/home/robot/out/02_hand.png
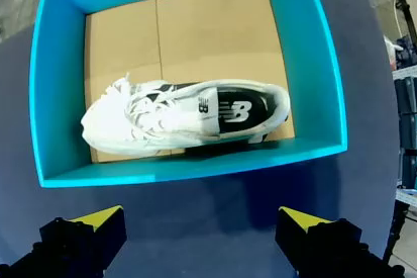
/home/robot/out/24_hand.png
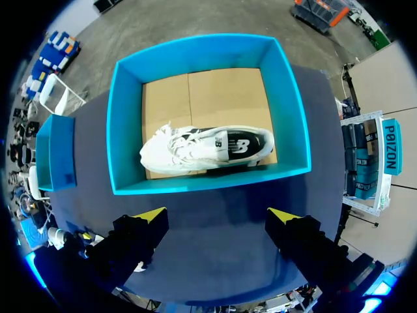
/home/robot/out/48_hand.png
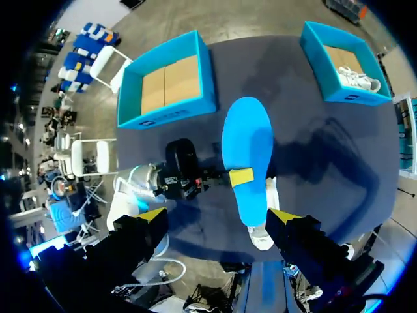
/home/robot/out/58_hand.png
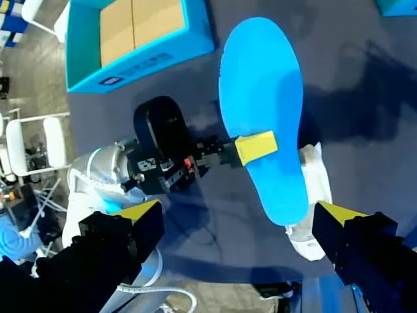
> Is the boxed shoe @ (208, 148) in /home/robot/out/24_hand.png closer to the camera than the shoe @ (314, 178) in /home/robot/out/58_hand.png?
Yes.
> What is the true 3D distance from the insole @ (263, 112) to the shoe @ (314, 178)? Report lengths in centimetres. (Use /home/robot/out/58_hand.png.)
About 22.6 cm.
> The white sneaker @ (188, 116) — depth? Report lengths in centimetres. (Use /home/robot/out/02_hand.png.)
About 23.7 cm.
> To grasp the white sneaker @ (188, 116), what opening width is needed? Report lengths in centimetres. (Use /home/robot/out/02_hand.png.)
About 7.6 cm.
